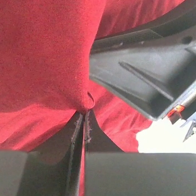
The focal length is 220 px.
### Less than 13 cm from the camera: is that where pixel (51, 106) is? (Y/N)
N.

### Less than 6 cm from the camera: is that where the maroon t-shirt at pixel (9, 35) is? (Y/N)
N.

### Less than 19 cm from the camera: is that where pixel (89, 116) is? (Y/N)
Y.

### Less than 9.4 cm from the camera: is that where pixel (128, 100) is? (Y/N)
N.

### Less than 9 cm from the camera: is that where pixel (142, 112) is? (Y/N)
N.

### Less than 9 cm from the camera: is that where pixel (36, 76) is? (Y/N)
N.

